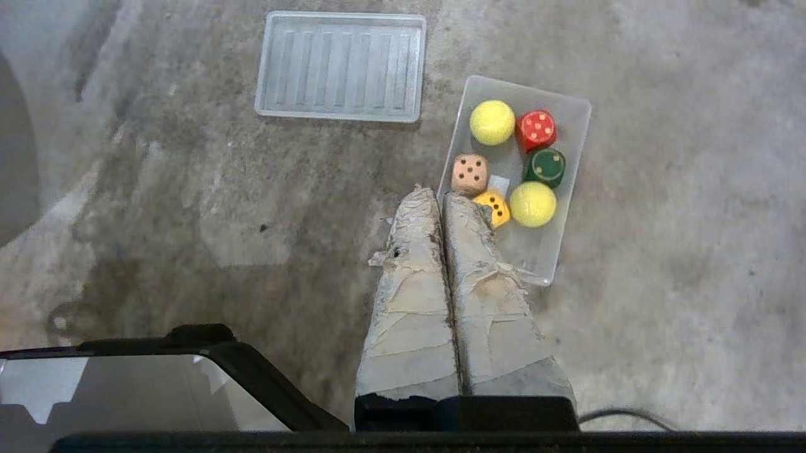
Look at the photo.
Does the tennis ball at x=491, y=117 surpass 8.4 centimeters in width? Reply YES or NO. NO
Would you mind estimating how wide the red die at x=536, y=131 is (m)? 0.056 meters
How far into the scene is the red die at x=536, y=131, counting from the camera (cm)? 58.6 centimeters
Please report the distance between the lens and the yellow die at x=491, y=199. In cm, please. 58.2 centimeters
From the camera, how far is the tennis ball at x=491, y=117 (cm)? 58.4 centimeters
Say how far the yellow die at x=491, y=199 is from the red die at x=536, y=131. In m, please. 0.120 meters
